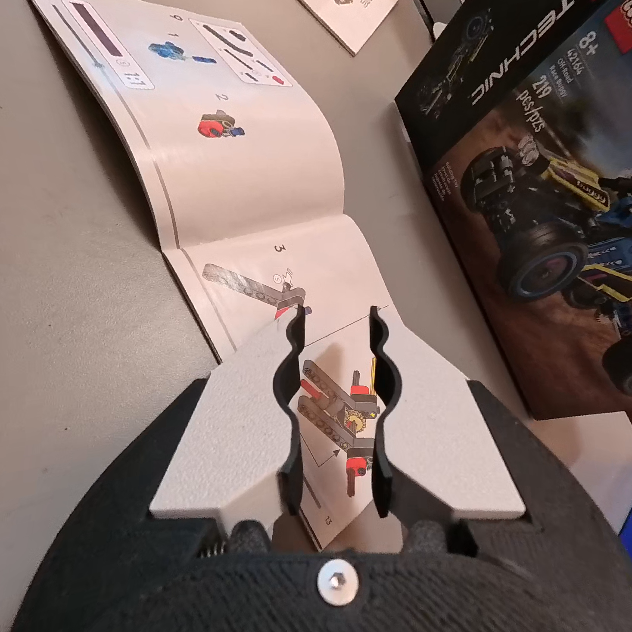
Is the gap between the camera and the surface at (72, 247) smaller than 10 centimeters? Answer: No.
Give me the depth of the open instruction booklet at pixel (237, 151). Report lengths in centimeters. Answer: The camera is 16.0 centimeters from the open instruction booklet at pixel (237, 151).
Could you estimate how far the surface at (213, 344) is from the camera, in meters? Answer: Looks like 0.142 meters.
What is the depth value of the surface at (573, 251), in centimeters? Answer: About 18.6 centimeters from the camera.
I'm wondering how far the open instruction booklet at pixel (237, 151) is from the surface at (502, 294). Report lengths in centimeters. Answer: 17.9 centimeters or so.
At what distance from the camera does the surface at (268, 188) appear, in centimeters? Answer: 17.0 centimeters.
